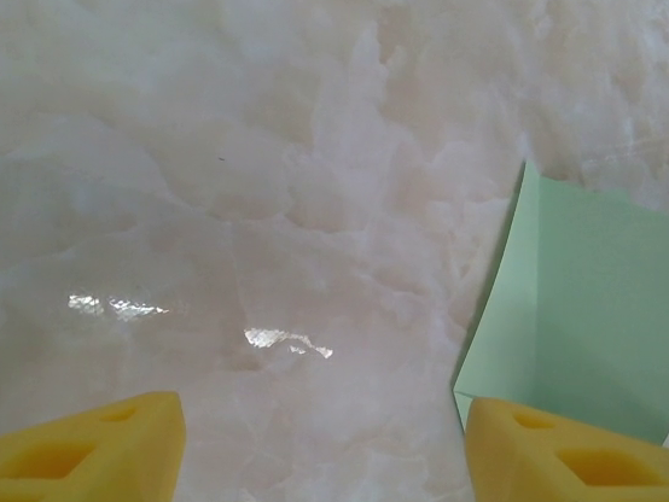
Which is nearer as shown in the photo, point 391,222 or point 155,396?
point 155,396

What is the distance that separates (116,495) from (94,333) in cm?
5.5

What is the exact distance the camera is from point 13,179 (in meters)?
0.102

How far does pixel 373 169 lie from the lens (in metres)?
0.156

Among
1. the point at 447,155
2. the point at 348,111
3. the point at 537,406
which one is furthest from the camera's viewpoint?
the point at 537,406

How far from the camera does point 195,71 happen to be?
124 mm

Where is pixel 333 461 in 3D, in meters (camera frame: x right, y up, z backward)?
(0.000, -0.066, -0.149)

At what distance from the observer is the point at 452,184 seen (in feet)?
0.575

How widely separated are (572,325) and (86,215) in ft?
0.649

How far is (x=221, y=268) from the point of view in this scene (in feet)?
0.421

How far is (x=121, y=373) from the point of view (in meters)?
0.115

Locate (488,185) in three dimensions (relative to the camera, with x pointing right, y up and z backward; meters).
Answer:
(0.060, 0.026, -0.186)

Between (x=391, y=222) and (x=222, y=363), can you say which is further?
(x=391, y=222)

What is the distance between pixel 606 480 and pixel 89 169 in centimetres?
11.9

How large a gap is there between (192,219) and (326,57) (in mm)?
66

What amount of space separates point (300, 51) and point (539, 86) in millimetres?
117

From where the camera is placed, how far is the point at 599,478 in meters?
0.073

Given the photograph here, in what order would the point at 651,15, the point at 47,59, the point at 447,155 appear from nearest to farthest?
the point at 47,59, the point at 447,155, the point at 651,15

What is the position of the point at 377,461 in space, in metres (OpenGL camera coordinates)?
(0.014, -0.070, -0.158)

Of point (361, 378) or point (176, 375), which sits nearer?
point (176, 375)

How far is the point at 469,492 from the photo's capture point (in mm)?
182

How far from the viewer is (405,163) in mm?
163

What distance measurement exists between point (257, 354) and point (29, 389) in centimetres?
5.6
